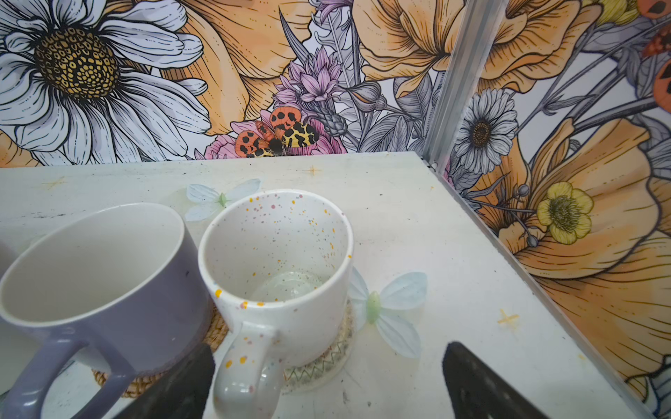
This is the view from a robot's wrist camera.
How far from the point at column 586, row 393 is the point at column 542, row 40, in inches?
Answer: 13.5 inches.
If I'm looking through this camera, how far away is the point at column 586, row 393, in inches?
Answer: 6.8 inches.
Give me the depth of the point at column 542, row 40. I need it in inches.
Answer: 11.1 inches.
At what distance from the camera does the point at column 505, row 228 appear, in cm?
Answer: 34.9 centimeters.
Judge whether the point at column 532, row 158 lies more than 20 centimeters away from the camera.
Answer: Yes.
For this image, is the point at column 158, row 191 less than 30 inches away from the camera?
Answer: Yes.
